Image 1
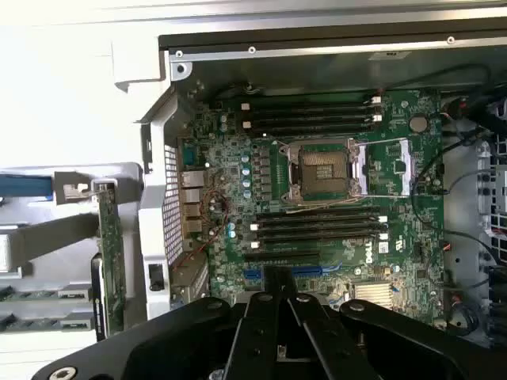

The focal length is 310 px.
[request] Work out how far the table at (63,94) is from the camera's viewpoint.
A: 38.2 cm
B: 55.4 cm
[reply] A
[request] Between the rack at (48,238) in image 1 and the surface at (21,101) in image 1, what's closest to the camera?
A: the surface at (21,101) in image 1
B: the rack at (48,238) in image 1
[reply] B
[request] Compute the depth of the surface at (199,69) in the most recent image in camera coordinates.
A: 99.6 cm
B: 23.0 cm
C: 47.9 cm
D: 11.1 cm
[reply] B
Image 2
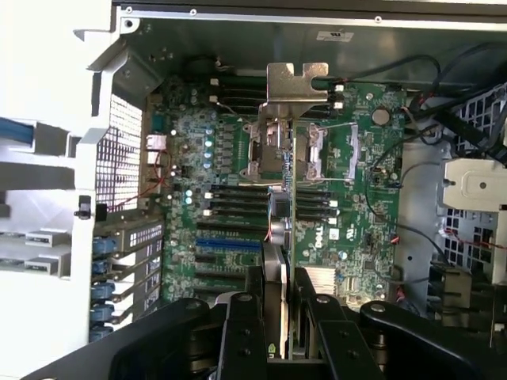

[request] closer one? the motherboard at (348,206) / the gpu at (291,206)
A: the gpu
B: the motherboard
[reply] A
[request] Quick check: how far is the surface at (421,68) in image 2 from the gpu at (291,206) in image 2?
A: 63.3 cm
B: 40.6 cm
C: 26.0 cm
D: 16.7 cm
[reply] C
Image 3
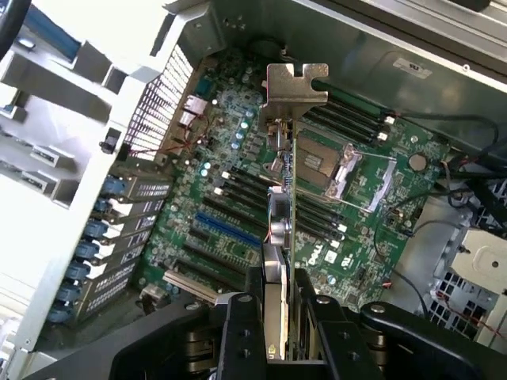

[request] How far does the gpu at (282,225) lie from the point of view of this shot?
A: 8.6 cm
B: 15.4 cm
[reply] B
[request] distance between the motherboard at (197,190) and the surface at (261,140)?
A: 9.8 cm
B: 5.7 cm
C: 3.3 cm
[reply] A
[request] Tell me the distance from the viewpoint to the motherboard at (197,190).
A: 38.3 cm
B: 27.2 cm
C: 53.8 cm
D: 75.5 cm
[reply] A
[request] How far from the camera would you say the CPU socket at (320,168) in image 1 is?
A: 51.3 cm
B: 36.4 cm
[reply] B
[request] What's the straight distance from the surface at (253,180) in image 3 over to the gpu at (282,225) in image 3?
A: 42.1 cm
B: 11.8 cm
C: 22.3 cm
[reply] C
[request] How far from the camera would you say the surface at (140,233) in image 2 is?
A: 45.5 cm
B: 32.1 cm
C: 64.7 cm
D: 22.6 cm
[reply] B
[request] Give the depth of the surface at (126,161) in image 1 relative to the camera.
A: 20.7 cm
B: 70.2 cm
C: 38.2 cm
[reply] C
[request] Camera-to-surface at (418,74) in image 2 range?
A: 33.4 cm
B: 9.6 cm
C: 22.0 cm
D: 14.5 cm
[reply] A
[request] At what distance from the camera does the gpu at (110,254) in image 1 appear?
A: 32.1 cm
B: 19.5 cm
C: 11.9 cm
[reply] A
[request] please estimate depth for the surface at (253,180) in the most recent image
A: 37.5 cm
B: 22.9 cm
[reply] A
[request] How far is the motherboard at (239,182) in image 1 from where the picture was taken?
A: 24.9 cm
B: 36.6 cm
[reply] B
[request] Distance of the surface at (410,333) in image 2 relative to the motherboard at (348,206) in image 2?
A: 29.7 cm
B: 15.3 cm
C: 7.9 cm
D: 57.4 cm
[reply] A
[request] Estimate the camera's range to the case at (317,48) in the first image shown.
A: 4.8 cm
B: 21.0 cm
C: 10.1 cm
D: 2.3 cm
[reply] B
